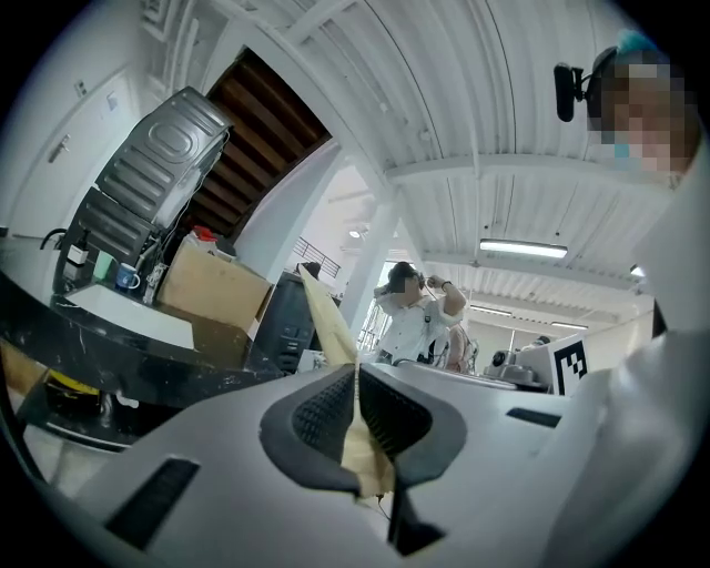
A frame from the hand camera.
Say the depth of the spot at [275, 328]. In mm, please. 1285
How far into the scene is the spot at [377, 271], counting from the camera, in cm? 178.2
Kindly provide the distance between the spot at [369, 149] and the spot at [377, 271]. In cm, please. 127.3
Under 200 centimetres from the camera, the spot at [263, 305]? yep
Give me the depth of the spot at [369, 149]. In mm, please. 1402
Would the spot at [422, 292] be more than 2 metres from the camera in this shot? nope
